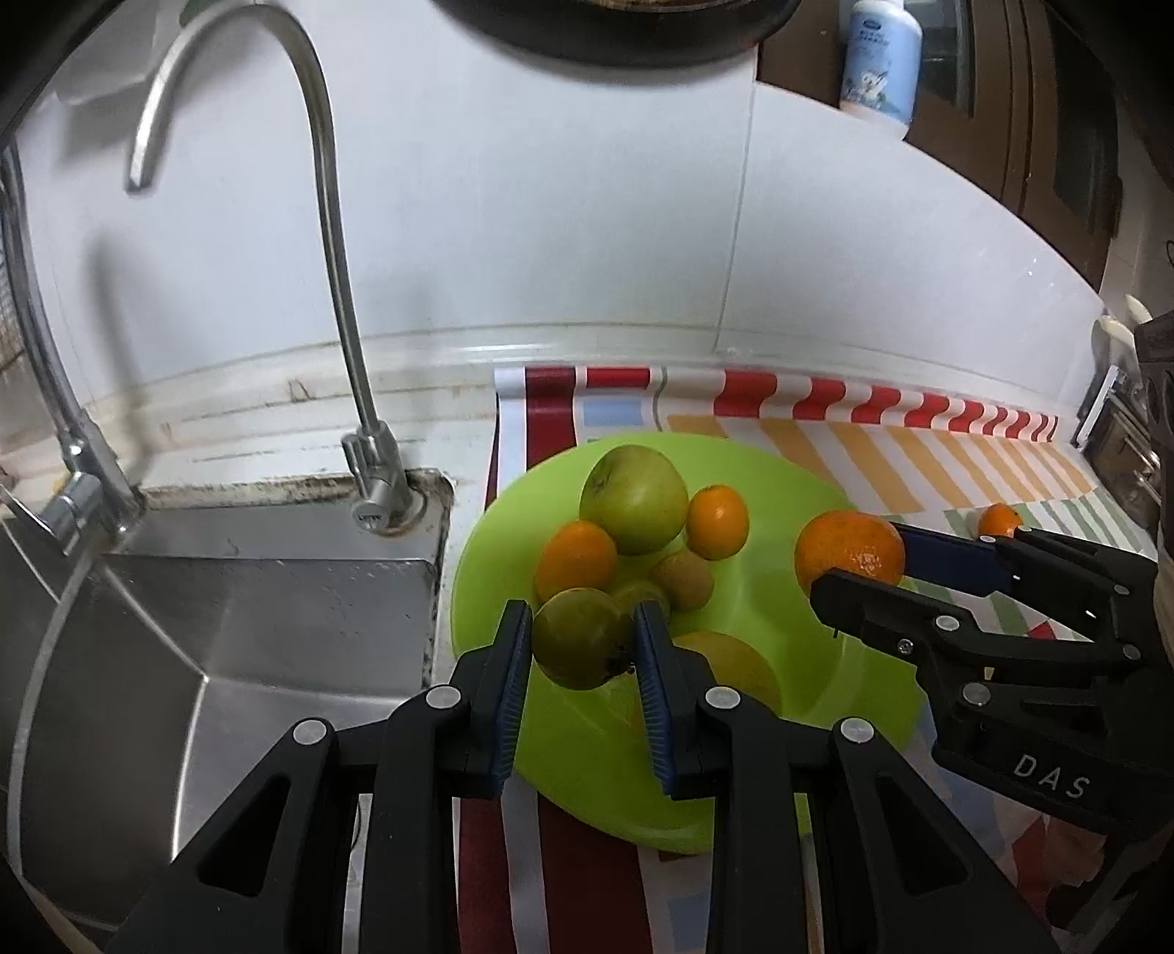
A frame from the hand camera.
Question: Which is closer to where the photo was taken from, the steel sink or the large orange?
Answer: The large orange

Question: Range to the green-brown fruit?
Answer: ~10.9cm

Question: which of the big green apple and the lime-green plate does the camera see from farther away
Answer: The lime-green plate

